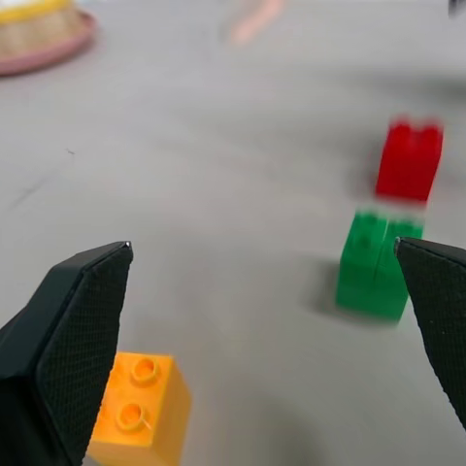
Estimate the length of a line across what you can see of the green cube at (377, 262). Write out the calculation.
True size ≈ 4.5 cm
Edges: (366, 313), (387, 219)
Size in the image = √((387 − 366)² + (313 − 219)²) = 96 px
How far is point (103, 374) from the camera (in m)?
0.081
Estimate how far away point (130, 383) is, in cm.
13.5
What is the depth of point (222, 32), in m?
0.507
